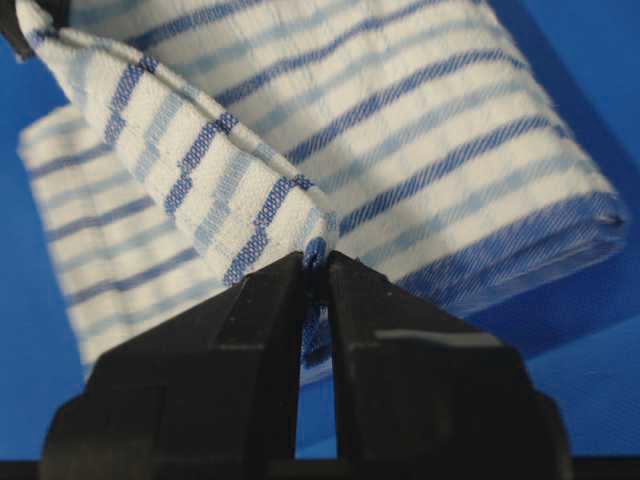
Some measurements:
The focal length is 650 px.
Depth-wise, the surface at (622,447) or the surface at (340,87): which comes first? Reply in plain English.
=> The surface at (622,447) is closer to the camera.
Work out whether the surface at (87,284) or the surface at (562,311) is the more distant one. Reply in plain English.
=> That's the surface at (87,284).
what depth is the surface at (33,405) at
Reply in plain English.
=> 226 millimetres.
Measure how far the surface at (33,405) and the surface at (87,284) are from each other. Reply in plain English.
=> Looks like 46 millimetres.
how far the surface at (622,447) from the surface at (562,311)
Reply in plain English.
=> Best guess: 40 millimetres.
How much distance separates the camera from the surface at (576,138)? Reply in plain English.
=> About 209 millimetres from the camera.
I want to know how far the surface at (328,34) is from the camera. Reply in plain English.
=> 232 millimetres from the camera.
